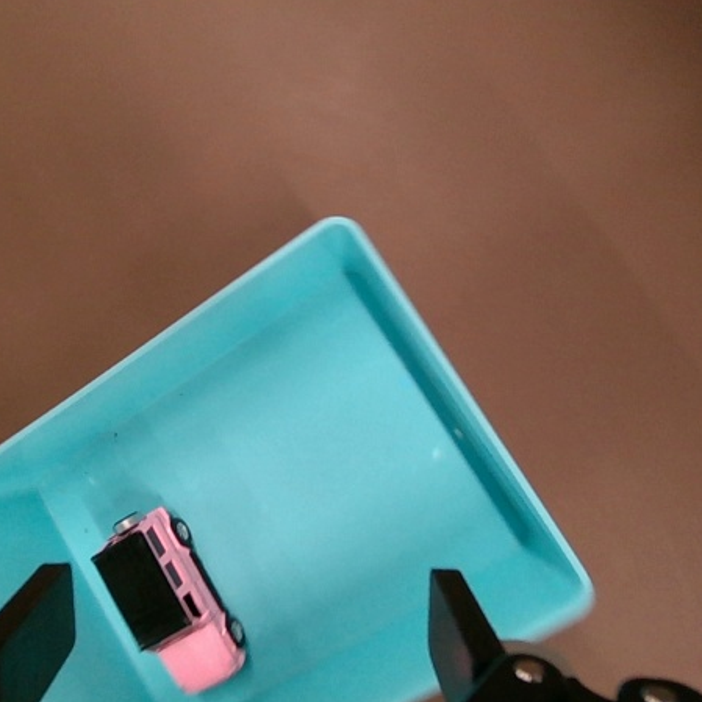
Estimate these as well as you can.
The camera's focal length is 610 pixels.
* **depth reading for the pink jeep toy at [174, 601]:** 38.6 cm
* **the pink jeep toy at [174, 601] alignment move from the gripper's centerline:** Left 6.5 cm, down 12.0 cm
* **side shift to align with the turquoise bin at [449, 436]:** Right 11.4 cm
